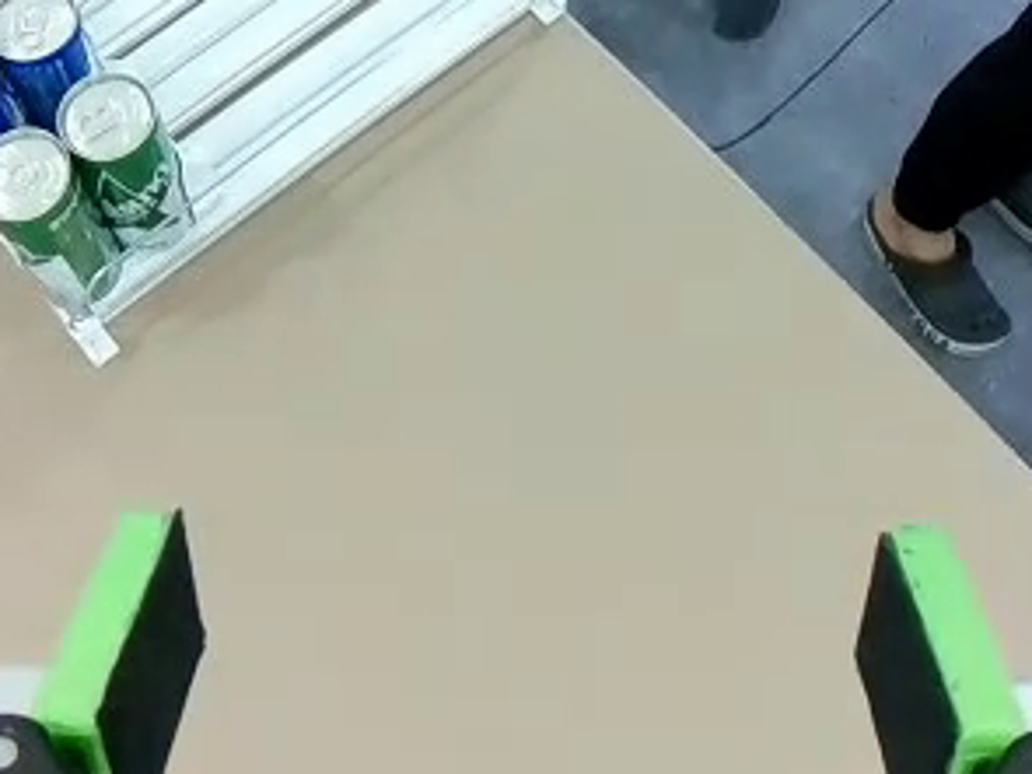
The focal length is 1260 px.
Let me know the depth of the green can located at (110,124). Report lengths in meters. Leave out the unit.
0.619
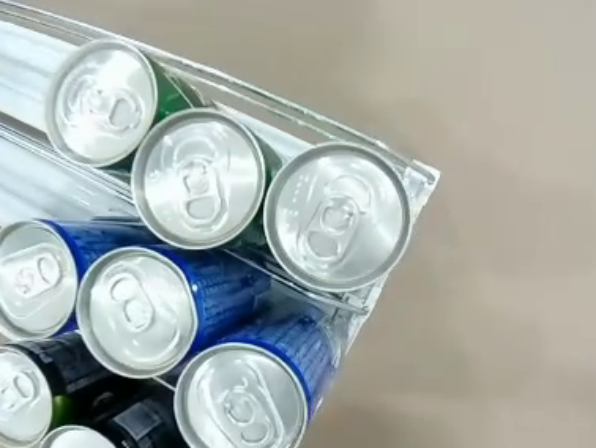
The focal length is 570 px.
Let me know the depth of the blue beverage can located at (249,395). Report lengths in meters. Leave out the unit.
0.209
